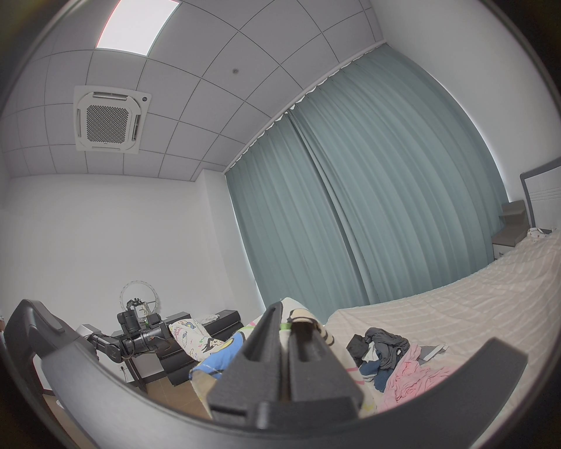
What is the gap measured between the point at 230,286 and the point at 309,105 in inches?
105.08

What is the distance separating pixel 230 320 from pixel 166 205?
2.030m

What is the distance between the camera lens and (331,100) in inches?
56.71

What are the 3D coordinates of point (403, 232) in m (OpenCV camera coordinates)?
(1.092, 0.070, 1.111)

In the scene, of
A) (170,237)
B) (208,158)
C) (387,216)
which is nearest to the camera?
(387,216)

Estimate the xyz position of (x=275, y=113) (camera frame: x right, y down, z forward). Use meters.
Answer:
(-0.067, -1.591, 1.880)

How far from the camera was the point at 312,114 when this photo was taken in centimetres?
160.6

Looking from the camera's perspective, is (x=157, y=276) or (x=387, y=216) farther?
(x=157, y=276)

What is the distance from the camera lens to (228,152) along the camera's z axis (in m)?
2.327

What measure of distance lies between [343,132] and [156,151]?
8.036 ft

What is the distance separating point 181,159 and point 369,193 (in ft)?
8.587

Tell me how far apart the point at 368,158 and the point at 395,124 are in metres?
0.452

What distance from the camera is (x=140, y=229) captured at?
5.469ft

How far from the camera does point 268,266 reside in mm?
2163

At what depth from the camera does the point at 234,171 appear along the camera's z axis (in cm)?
259.2

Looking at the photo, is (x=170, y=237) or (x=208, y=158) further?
(x=208, y=158)

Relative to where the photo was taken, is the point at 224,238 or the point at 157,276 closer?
the point at 157,276

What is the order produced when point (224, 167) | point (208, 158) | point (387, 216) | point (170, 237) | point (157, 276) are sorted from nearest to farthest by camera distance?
point (387, 216), point (157, 276), point (170, 237), point (208, 158), point (224, 167)

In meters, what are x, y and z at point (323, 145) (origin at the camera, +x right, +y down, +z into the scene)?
(0.488, -0.886, 1.544)

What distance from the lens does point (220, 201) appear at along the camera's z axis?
8.079 feet

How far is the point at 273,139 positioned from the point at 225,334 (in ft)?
9.087

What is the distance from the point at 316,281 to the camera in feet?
5.560

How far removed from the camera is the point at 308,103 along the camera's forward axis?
64.03 inches
